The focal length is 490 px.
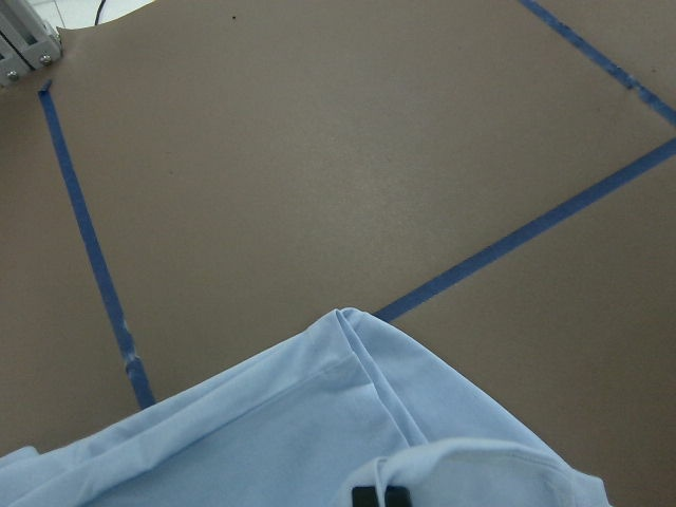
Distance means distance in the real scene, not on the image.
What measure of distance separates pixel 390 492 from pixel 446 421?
96mm

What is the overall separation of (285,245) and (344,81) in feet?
0.505

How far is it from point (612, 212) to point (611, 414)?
0.413 ft

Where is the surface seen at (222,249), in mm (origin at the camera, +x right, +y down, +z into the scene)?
(-81, -1, 339)

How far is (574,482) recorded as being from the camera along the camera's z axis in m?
0.206

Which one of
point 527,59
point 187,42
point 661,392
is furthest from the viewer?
point 187,42

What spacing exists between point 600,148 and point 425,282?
0.155 metres

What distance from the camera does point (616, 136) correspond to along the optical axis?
1.099 feet

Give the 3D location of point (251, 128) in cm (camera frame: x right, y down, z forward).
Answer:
(-6.9, -9.8, 38.8)

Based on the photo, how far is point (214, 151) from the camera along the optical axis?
0.382 meters

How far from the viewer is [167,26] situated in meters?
0.464

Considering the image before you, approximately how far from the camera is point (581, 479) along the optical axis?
0.685 feet

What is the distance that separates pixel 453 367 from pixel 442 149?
15.7cm

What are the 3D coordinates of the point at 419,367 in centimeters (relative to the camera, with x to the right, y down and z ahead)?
(4.6, 6.7, 28.2)

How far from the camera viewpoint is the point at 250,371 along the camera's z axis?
0.294 metres

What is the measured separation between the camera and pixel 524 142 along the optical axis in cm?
34.4

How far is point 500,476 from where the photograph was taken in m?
0.204

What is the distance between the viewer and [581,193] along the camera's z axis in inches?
12.55

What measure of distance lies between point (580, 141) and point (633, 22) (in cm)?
12.8

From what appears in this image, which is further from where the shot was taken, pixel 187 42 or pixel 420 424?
pixel 187 42

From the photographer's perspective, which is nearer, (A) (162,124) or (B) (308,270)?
(B) (308,270)

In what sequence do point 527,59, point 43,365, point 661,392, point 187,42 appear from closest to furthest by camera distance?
point 661,392 < point 43,365 < point 527,59 < point 187,42

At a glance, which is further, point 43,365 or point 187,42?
point 187,42
